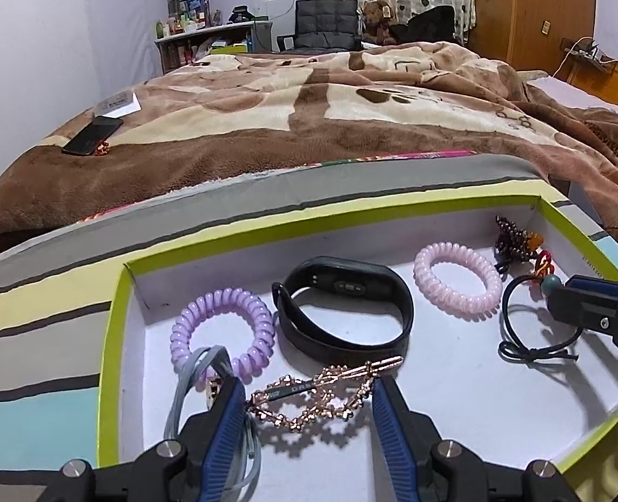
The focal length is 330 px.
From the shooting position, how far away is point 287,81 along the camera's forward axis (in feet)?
2.63

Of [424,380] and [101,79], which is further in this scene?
[101,79]

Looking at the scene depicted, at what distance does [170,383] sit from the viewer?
0.13 meters

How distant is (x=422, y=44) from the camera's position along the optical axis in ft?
3.70

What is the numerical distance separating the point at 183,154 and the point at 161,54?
2.16 metres

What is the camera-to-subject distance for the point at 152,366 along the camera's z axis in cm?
14.0

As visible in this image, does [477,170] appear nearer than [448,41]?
Yes

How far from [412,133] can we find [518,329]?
0.47 m

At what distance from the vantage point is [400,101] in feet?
2.17

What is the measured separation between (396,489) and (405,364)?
0.07 meters

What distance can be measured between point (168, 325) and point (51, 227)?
1.493 ft

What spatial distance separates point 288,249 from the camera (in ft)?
0.57

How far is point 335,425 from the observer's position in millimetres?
117

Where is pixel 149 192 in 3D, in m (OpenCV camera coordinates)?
(-0.222, -0.088, 0.428)

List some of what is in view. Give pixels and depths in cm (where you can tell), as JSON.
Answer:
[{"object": "brown blanket", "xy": [311, 106], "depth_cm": 65.9}, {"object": "phone", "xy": [93, 135], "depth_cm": 58.3}, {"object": "black smart band", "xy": [346, 314]}, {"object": "striped cushion", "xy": [14, 403]}, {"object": "rose-gold chain", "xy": [311, 401]}, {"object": "purple coil band", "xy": [222, 330]}]

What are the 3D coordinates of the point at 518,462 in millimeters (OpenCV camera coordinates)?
(88, 83, 96)

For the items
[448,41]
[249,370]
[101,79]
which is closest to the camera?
[249,370]

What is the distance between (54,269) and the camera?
200 mm
